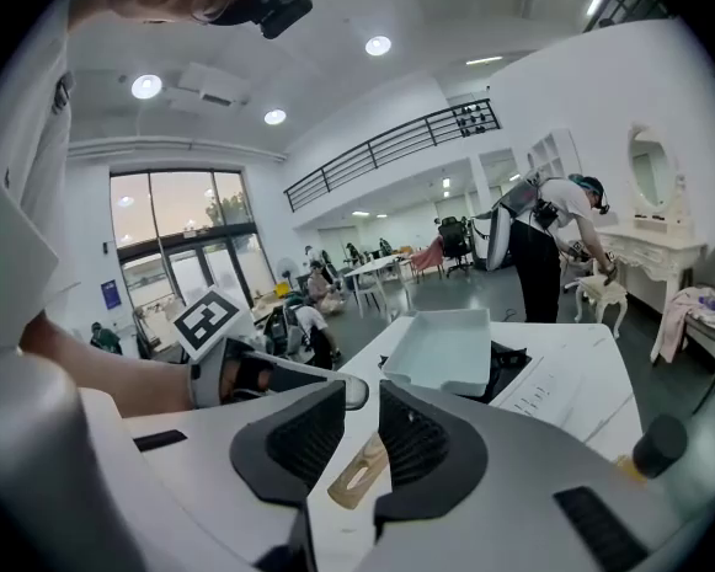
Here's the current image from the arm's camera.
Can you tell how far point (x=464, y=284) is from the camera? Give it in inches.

I'd say 112.3 in.

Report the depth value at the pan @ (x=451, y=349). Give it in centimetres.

The pan @ (x=451, y=349) sits about 30.9 cm away.

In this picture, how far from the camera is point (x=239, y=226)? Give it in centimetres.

Estimated at 421.1 cm.

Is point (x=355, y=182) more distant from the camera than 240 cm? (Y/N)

Y

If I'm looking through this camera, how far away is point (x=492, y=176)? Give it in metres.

Estimated at 3.430 m.

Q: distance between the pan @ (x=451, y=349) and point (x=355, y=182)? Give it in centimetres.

Looks like 490.5 cm.

